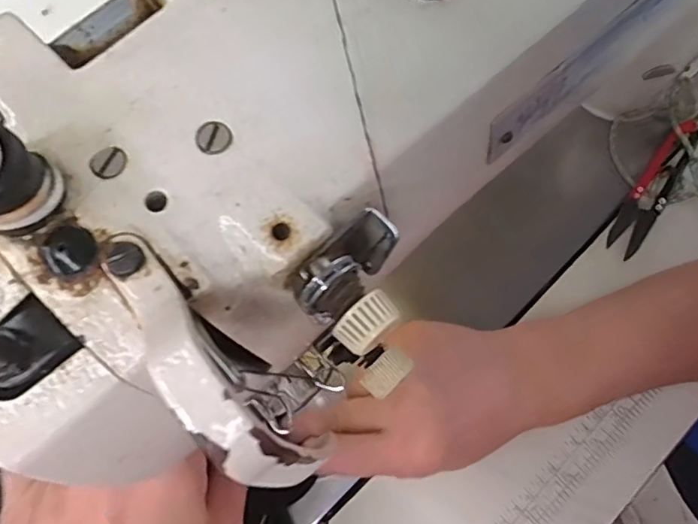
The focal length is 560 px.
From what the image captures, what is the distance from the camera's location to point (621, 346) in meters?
0.28

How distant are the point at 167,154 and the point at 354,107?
0.04 meters

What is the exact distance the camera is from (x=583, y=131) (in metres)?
0.43

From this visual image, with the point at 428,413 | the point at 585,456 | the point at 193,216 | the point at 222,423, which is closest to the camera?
the point at 222,423

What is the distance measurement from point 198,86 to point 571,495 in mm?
294

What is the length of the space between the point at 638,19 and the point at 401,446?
198 millimetres

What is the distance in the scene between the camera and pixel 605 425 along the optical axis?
315 mm

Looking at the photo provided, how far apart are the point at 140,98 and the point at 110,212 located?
2.9cm

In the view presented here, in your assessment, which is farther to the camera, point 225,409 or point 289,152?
point 289,152

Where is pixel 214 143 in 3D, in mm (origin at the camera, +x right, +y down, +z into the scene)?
(-31, -27, 132)

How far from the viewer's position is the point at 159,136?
0.13 meters

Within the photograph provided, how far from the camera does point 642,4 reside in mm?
166

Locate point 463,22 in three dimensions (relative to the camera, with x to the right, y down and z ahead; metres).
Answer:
(0.029, -0.060, 0.137)

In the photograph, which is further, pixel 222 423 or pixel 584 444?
pixel 584 444

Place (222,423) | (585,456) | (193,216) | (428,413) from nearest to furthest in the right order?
(222,423) < (193,216) < (428,413) < (585,456)

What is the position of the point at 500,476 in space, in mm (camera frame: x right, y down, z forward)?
(88, 124, 314)

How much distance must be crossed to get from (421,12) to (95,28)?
3.66 inches

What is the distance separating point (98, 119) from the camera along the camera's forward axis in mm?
136

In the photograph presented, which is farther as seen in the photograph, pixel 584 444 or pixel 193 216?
pixel 584 444

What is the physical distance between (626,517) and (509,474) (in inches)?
7.83

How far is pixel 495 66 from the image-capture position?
0.14 meters

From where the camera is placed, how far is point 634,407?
12.42 inches

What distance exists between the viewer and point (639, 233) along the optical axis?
1.121 feet
